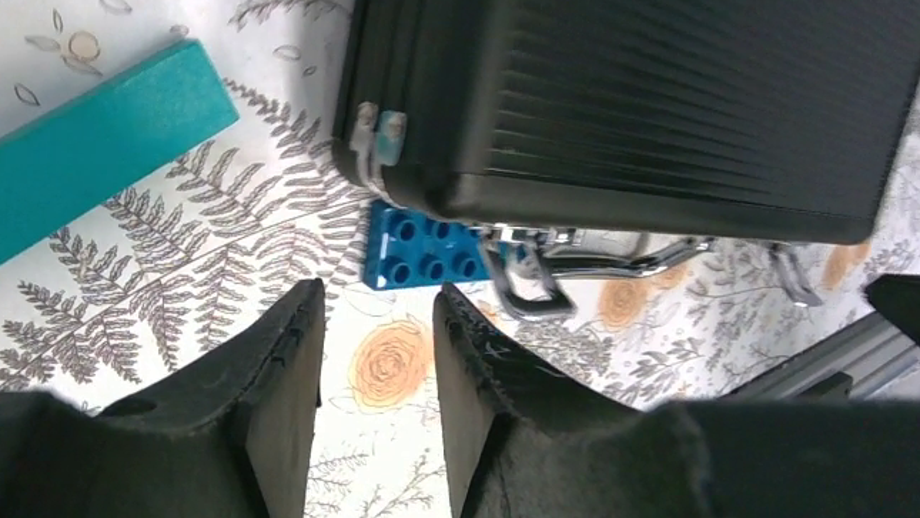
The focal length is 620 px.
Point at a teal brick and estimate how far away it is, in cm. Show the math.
Pixel: (76, 156)
Edges: (58, 108), (109, 198)
Span in the image = √((109 − 58)² + (198 − 108)²) = 103 px
Physical span ≈ 2.6 cm
Depth = focal length × physical span / span in the image = 620 × 2.6 / 103 = 15.7 cm
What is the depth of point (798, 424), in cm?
3.3
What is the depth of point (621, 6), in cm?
17.3
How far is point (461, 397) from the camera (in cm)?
9.3
